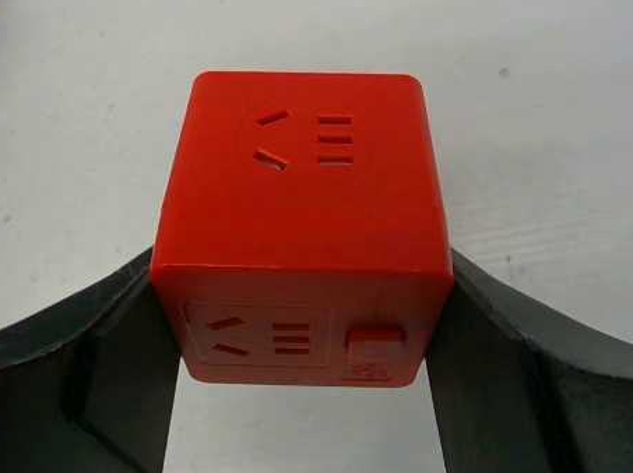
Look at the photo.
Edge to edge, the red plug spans 57mm.
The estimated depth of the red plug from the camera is 104mm.
